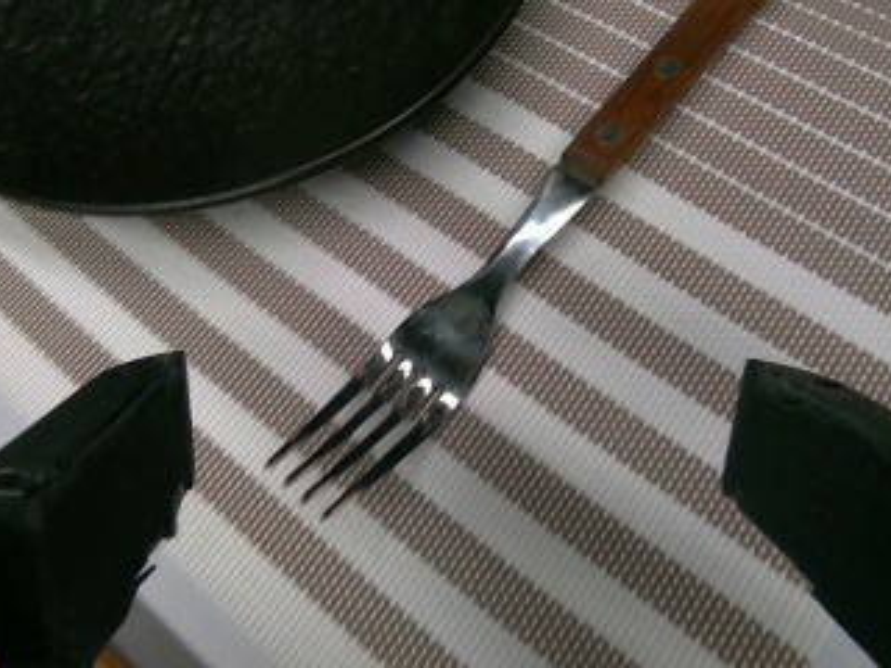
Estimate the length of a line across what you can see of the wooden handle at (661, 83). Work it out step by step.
True size ≈ 1.4 cm
Opposite edges: (640, 64), (680, 99)
Size in the image = sqrt((680 - 640)^2 + (99 - 64)^2) = 53 px
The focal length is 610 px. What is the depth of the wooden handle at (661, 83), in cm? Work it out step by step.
Depth = focal length * true size / size in the image = 610 * 1.4 / 53 = 16.1 cm
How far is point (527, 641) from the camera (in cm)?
13.1
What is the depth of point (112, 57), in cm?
18.4
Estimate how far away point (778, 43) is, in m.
0.173
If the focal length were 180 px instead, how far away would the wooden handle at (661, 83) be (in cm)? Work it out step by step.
Depth = focal length * true size / size in the image = 180 * 1.4 / 53 = 4.8 cm
